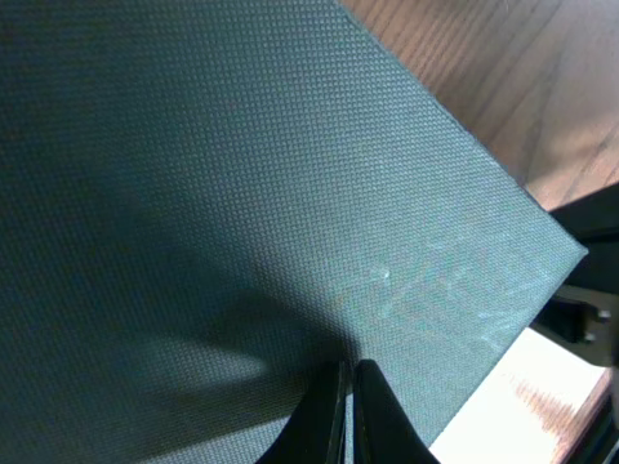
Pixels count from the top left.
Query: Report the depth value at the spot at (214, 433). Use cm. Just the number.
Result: 9.4
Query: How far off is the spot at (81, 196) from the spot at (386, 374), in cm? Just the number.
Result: 7.6
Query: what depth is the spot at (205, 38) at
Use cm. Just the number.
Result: 6.8
